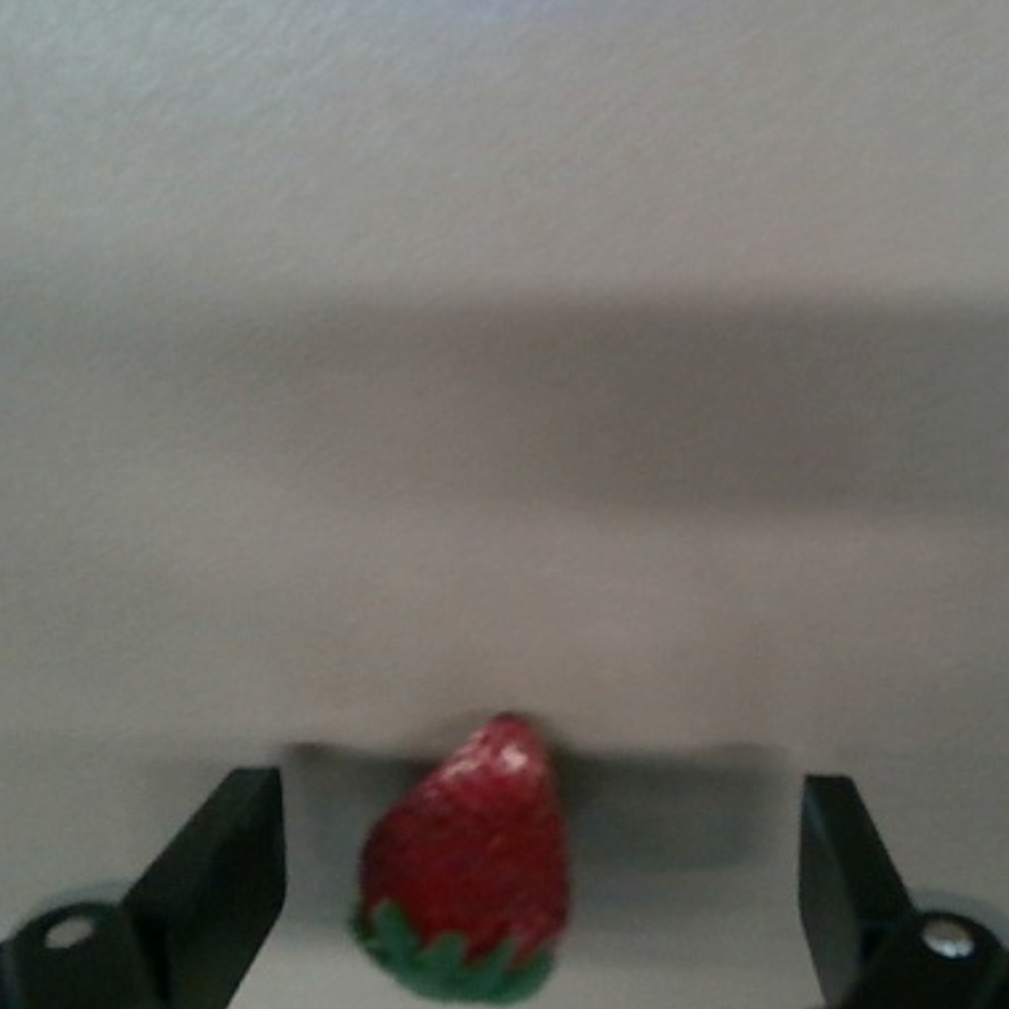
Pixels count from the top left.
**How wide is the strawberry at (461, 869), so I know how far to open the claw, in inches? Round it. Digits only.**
1

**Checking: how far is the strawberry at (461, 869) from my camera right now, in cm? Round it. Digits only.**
14

